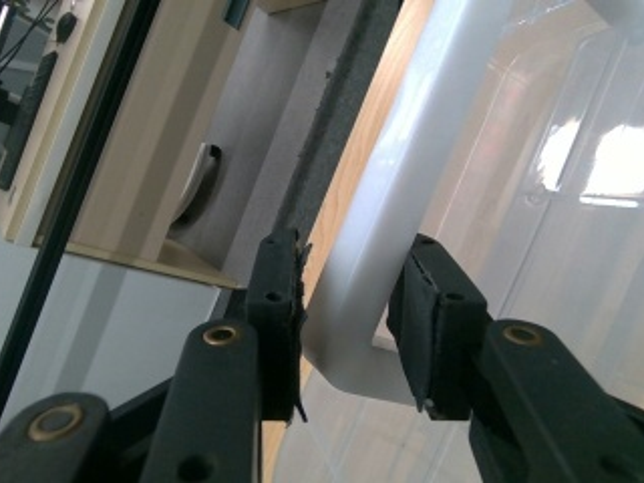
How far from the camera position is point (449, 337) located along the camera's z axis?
7.8 cm

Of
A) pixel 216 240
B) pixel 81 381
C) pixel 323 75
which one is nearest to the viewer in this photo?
pixel 81 381

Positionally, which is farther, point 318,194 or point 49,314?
point 318,194

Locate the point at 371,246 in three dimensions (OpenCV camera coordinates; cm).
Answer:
(1.1, 0.1, 9.6)

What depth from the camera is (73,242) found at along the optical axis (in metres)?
1.20

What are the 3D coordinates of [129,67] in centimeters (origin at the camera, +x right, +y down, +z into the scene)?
(-39.3, -35.6, 86.9)

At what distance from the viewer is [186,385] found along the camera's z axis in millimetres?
61

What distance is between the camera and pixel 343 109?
143.9 cm

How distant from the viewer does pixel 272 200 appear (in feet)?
5.16

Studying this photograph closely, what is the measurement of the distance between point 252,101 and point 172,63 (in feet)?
2.00

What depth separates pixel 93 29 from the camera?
1087 millimetres

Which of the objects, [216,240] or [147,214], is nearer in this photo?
[147,214]

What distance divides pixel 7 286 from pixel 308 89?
1137 mm

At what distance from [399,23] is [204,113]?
0.99 metres

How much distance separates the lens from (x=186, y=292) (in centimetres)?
143.9

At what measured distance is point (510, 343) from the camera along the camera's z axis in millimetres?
70

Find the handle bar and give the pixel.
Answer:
[407,129]

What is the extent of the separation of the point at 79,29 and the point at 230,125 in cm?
83.0
